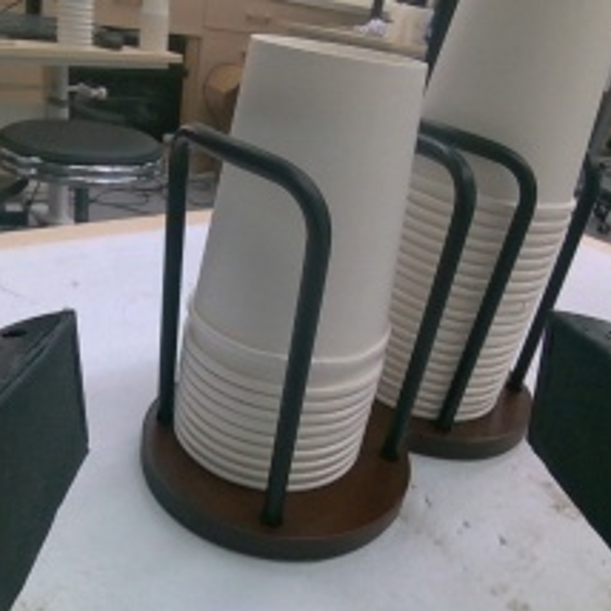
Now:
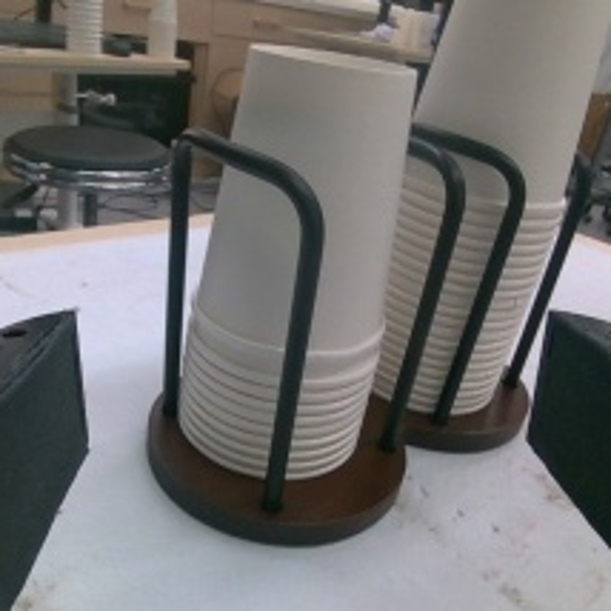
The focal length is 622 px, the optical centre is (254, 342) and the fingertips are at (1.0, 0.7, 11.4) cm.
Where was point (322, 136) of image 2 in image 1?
[327, 131]
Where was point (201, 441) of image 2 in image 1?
[198, 451]
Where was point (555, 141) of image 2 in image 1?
[565, 140]
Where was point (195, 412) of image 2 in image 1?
[192, 421]
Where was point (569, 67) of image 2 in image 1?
[582, 65]
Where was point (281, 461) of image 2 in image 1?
[282, 472]
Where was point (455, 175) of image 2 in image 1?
[465, 174]
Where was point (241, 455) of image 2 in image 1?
[240, 466]
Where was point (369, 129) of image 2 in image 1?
[377, 125]
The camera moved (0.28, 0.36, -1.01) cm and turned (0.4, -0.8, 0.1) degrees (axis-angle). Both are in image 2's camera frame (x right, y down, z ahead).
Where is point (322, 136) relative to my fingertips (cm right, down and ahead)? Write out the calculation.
Match in image 1: (327, 131)
Lens distortion: small, but the parallax is too slight for a reliable depth
Estimated depth ≈ 18.2 cm
Right of the camera = (x − centre x) × depth / focal length = (322 − 254) × 18.2 / 622 = 2.0 cm
Down from the camera = (y − centre y) × depth / focal length = (136 − 342) × 18.2 / 622 = -6.0 cm
From the fingertips = (right, down, depth) − fingertips = (2.0, -6.0, 18.2) − (1.0, 0.7, 11.4) = (1.0, -6.7, 6.8) cm
Between the fingers? no
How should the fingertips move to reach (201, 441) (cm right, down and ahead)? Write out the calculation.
Match in image 1: (198, 451)
Lens distortion: small, but the parallax is too slight for a reliable depth
Estimated depth ≈ 23.7 cm
Right of the camera = (x − centre x) × depth / focal length = (201 − 254) × 23.7 / 622 = -2.0 cm
Down from the camera = (y − centre y) × depth / focal length = (441 − 342) × 23.7 / 622 = 3.8 cm
From the fingertips = (right, down, depth) − fingertips = (-2.0, 3.8, 23.7) − (1.0, 0.7, 11.4) = (-3.0, 3.1, 12.3) cm
Between the fingers? no
